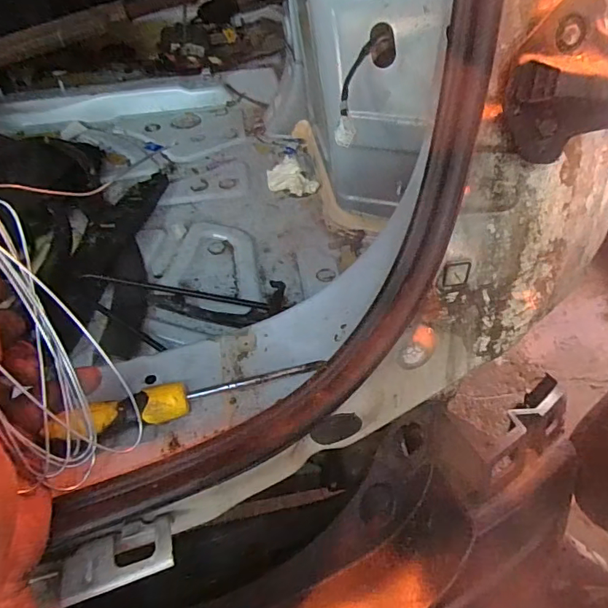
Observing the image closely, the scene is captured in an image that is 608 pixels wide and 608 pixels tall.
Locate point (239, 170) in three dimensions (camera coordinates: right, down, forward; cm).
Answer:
(-11.8, -24.4, 86.8)

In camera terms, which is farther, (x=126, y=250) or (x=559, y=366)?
(x=559, y=366)

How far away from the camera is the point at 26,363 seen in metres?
0.251

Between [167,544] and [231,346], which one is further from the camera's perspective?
[231,346]

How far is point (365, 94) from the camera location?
1.997 feet

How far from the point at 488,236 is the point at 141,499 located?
28.6 cm

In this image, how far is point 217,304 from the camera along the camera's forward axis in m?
0.635

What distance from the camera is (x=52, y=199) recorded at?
0.755m

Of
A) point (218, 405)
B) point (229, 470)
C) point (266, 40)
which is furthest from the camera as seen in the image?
point (266, 40)

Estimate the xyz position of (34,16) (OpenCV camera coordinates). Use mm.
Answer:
(-601, -642, 1079)

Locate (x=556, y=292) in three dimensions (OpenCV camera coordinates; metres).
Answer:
(0.208, -0.010, 0.383)

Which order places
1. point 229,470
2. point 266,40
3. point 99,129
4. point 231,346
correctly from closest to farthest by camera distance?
point 229,470 < point 231,346 < point 99,129 < point 266,40

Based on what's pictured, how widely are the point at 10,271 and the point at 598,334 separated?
134.8cm

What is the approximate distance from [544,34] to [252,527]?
447 millimetres

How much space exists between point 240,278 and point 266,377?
367mm

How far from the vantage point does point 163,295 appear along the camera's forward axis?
2.098 feet

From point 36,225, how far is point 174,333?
286 mm

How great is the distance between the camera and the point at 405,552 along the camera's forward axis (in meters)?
0.432

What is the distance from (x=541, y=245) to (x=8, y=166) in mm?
789

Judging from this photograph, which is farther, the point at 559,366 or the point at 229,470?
the point at 559,366

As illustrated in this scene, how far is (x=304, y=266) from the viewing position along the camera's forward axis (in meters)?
0.695

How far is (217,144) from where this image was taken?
93.0cm

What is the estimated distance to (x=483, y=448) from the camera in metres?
0.430
